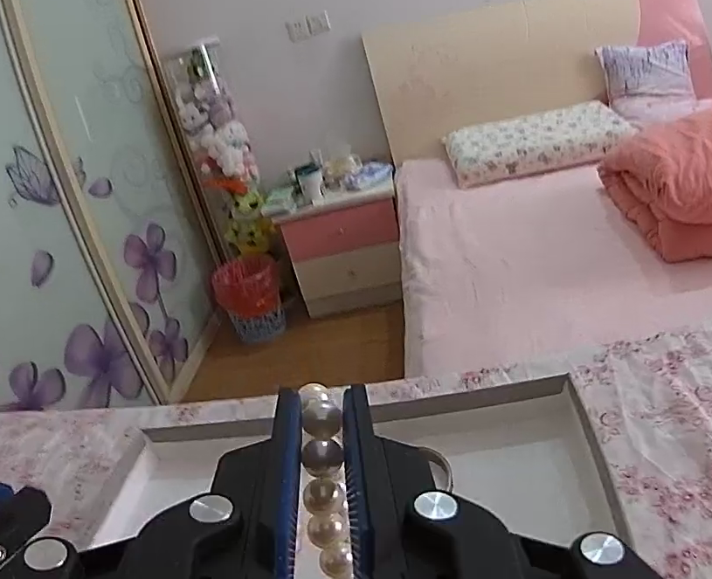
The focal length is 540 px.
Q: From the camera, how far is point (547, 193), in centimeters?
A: roughly 152.1 cm
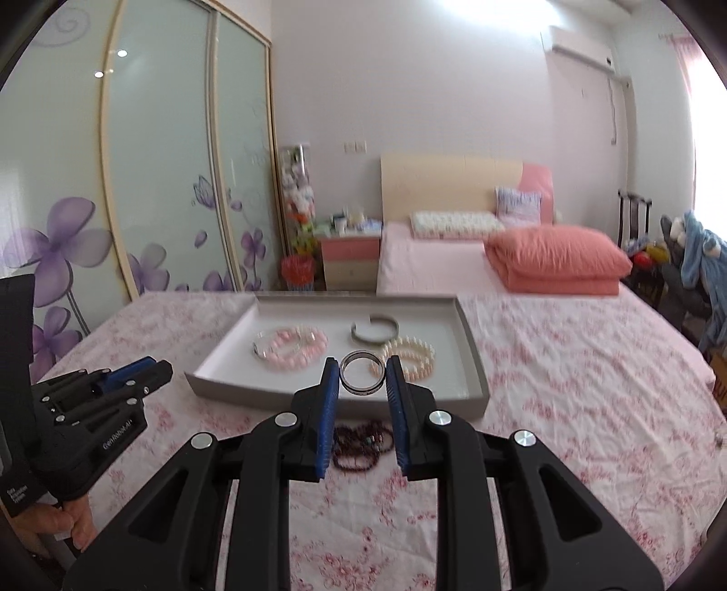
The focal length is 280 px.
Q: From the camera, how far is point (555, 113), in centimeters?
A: roughly 163.1 cm
